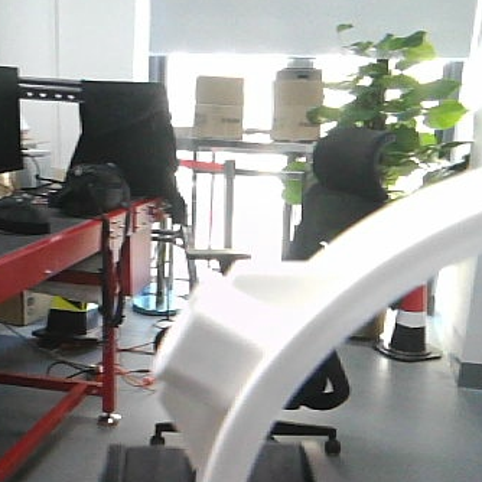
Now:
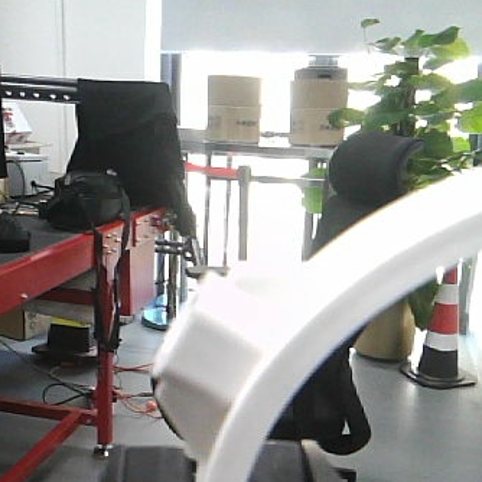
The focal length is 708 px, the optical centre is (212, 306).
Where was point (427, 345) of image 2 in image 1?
[398, 323]
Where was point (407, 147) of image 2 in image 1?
[379, 142]
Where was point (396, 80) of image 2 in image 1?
[368, 80]
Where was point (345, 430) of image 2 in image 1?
[328, 389]
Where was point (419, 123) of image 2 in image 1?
[389, 119]
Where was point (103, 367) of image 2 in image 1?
[108, 341]
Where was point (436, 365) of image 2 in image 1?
[406, 341]
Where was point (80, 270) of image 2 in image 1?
[90, 252]
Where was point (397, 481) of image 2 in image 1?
[374, 438]
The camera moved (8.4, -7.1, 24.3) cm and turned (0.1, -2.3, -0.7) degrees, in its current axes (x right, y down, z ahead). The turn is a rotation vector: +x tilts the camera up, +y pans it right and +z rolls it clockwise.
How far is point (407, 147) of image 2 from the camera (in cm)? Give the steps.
Same point in image 1: (379, 142)
Lens distortion: small
With the camera's turn undone = (379, 142) rotated by (-0.1, 2.3, 0.7) degrees = (411, 144)
Parallax in x = 411 − 407 = 4 px, too small to triangulate
Depth by eye ≈ 178.0 cm
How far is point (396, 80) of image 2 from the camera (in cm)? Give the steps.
Same point in image 1: (368, 80)
Lens distortion: small
With the camera's turn undone = (368, 80) rotated by (-0.1, 2.3, 0.7) degrees = (401, 81)
Parallax in x = 401 − 396 = 5 px, too small to triangulate
Depth by eye ≈ 290.9 cm
